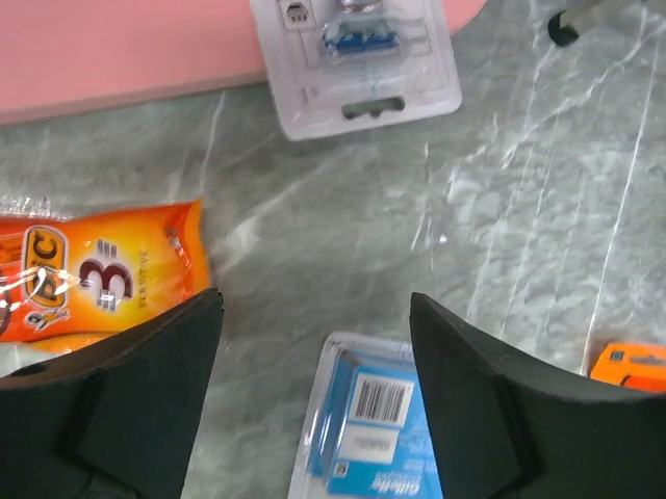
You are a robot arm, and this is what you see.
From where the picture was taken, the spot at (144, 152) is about 20 cm away.
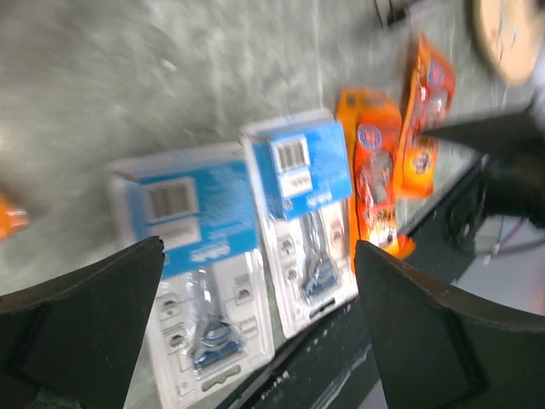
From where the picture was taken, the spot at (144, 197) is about 21 cm away.
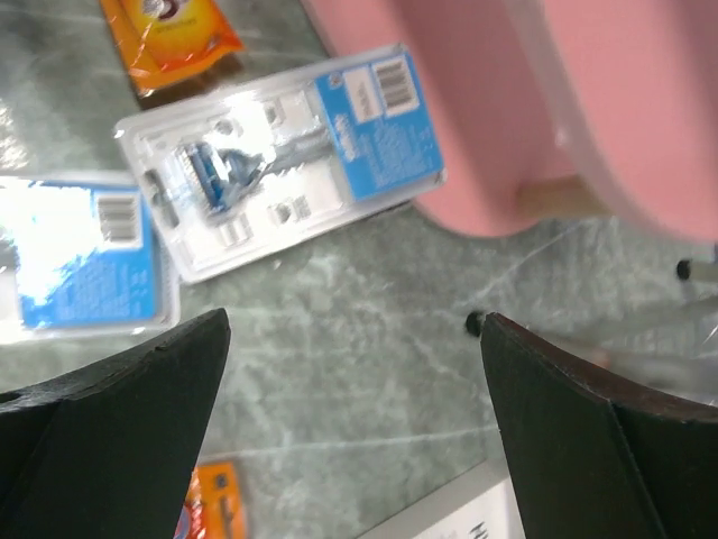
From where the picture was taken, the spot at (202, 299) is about 30 cm away.
